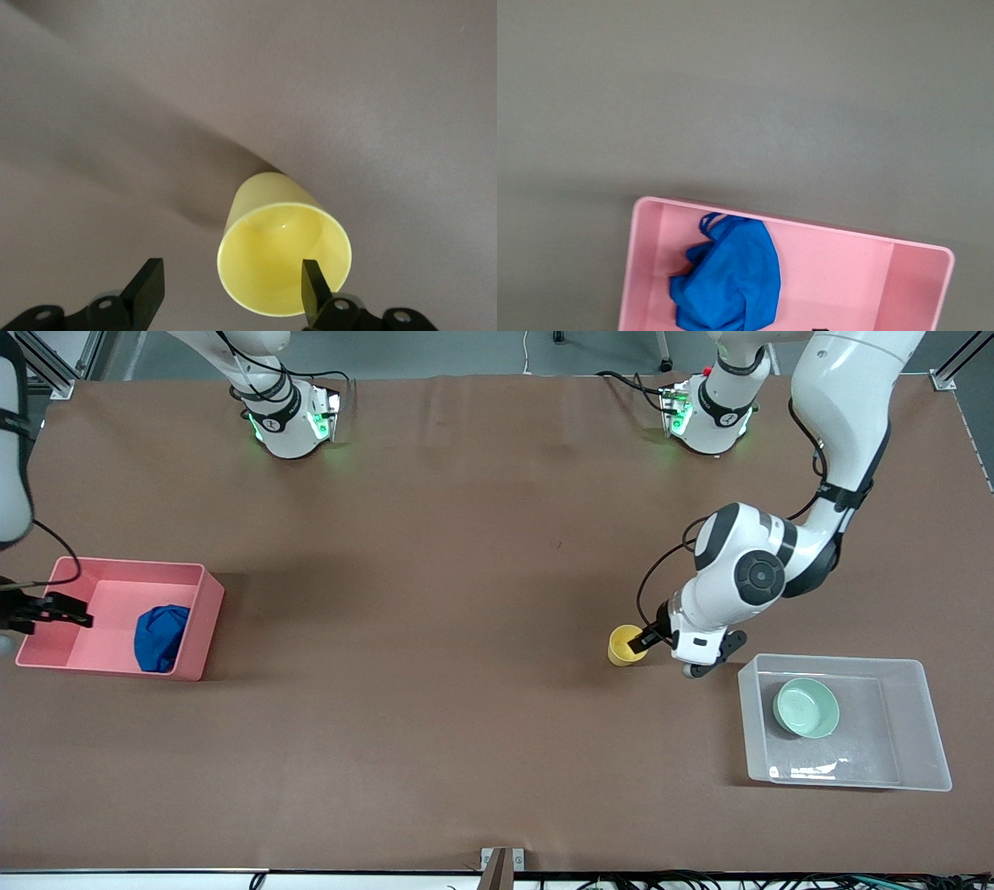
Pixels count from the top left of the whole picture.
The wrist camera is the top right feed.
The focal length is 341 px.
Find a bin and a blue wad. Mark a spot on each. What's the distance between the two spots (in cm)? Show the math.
Bin: at (915, 289), depth ≈ 38.5 cm
Blue wad: at (729, 279), depth ≈ 39.8 cm
Difference in the image plane ≈ 21.4 cm
Depth difference = 39.8 - 38.5 = 1.3 cm
Straight-line distance = √(difference in the image plane² + depth difference²) = √(21.4² + 1.3²) = 21.4 cm
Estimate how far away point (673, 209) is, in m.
0.429
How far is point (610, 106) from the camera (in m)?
0.410
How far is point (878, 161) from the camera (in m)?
0.426
